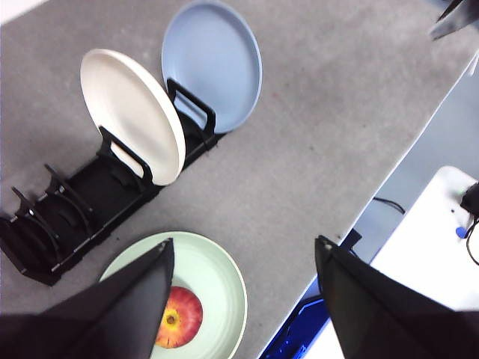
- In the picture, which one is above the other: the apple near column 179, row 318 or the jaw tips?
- the jaw tips
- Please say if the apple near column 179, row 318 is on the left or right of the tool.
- left
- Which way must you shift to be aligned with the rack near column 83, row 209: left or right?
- left
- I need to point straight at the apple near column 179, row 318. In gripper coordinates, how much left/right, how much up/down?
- 7.7 centimeters to the left, then 21.9 centimeters down
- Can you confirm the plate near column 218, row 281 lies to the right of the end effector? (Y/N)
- N
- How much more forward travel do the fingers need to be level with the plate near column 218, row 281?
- 28.1 centimeters
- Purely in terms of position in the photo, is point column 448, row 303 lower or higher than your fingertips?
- lower
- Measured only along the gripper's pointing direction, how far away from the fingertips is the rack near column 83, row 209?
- 29.3 centimeters
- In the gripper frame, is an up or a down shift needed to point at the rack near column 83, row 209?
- down
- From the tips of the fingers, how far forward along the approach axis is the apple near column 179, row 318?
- 20.2 centimeters
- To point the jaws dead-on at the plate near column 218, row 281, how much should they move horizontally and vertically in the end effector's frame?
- 3.8 centimeters to the left, then 22.8 centimeters down
